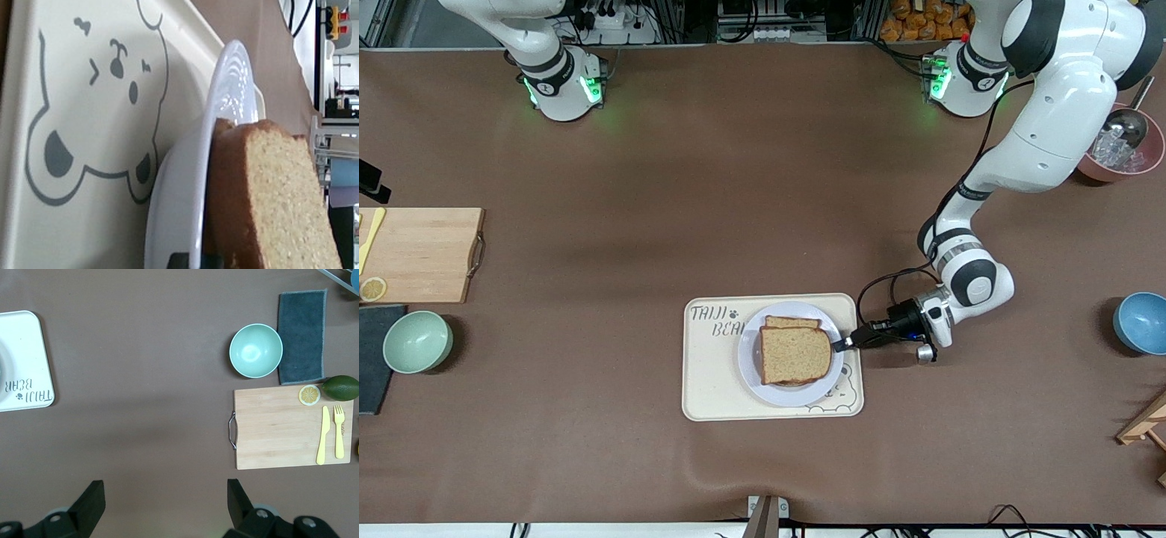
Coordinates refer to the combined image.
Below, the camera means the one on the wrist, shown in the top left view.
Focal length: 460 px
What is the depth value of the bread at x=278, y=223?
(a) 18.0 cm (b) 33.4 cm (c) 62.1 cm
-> (a)
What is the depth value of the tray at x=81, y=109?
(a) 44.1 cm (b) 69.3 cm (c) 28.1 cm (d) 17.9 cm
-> (d)
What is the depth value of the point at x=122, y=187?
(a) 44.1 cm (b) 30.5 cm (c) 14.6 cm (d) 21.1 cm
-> (d)
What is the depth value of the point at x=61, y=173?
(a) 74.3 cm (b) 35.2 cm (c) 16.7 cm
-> (c)
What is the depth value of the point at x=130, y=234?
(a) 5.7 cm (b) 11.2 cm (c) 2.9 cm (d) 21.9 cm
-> (d)
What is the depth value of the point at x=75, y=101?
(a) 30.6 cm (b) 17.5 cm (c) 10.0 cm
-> (b)
